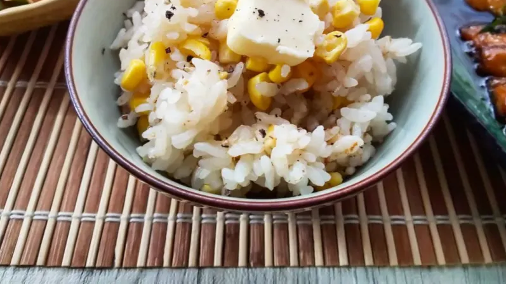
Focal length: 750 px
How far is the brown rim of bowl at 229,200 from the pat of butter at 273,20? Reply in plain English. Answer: approx 5.6 cm
